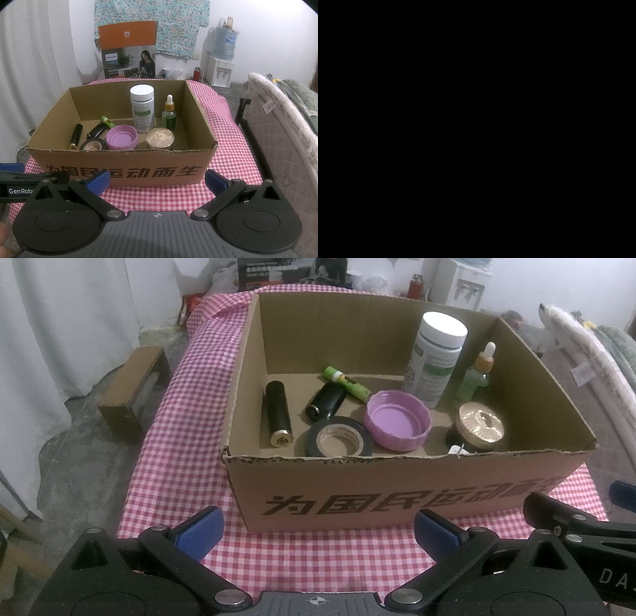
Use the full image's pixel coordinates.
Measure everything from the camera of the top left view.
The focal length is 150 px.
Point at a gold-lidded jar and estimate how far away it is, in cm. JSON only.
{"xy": [159, 137], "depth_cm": 30.3}
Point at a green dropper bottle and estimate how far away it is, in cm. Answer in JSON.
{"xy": [169, 115], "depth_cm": 33.5}
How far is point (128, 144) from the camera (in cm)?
33.3
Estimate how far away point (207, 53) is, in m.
1.517
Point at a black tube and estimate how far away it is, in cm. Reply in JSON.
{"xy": [76, 136], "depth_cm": 33.3}
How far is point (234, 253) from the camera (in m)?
0.032
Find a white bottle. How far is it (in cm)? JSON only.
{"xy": [142, 108], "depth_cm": 32.0}
